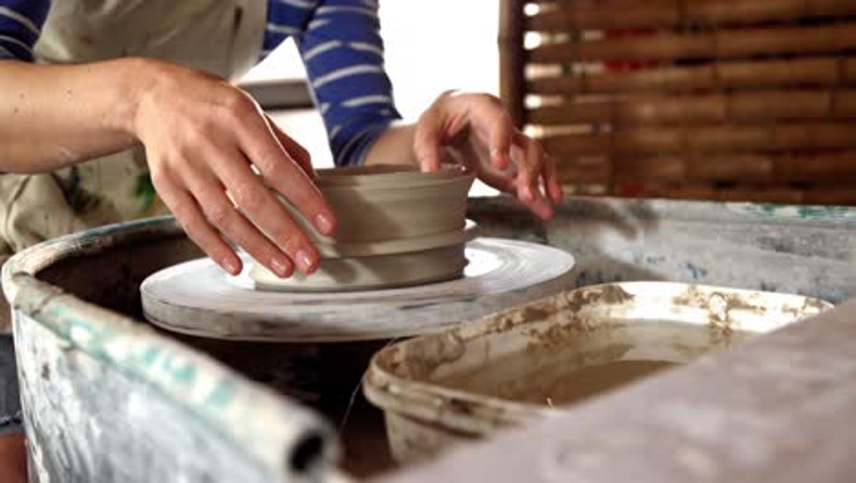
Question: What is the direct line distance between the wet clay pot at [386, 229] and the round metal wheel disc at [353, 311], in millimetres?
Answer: around 107 mm

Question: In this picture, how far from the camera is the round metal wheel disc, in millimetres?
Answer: around 955 mm

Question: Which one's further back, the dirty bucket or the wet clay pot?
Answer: the wet clay pot

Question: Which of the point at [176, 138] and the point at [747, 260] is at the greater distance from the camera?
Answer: the point at [747, 260]

